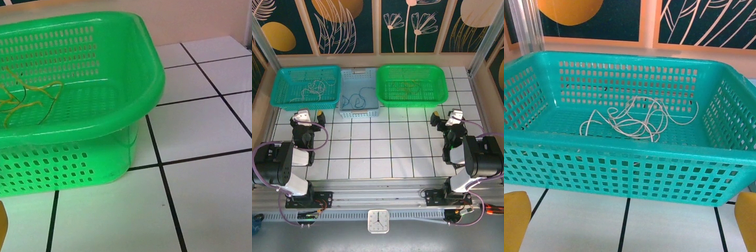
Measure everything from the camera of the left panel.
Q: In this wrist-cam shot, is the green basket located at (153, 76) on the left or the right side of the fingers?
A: right
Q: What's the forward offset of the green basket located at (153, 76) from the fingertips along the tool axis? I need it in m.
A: 0.114
